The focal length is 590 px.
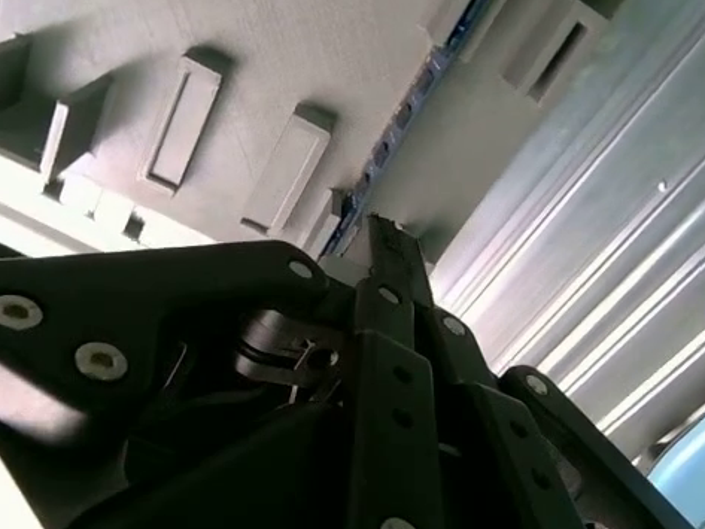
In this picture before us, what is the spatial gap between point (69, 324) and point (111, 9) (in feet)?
0.632

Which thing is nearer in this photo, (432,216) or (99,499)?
(99,499)

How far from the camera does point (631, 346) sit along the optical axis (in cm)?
30.9

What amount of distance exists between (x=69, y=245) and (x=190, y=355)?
0.713 ft

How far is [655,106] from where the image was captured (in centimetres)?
25.0

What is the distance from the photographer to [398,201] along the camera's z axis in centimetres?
26.6

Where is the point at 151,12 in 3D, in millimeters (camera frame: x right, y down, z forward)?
(-77, -96, 228)

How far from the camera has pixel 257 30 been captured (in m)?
0.231

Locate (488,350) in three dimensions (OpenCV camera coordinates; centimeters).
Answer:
(7.2, 4.6, 31.3)

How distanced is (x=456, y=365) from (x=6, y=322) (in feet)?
0.254

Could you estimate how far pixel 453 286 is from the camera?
29.3 cm

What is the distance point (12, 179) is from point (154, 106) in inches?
3.30

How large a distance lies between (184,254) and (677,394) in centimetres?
31.1

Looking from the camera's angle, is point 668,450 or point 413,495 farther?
point 668,450

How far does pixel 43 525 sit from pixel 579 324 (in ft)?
0.932

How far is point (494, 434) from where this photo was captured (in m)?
0.091

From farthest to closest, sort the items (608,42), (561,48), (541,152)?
1. (541,152)
2. (608,42)
3. (561,48)

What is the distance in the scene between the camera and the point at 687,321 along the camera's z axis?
0.985ft

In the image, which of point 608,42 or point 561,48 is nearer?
point 561,48

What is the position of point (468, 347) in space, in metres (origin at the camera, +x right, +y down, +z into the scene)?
(0.025, 0.018, 0.127)

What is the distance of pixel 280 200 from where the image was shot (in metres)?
0.256

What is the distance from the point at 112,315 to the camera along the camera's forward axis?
0.082m

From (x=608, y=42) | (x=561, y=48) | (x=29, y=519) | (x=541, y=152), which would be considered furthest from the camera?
(x=541, y=152)
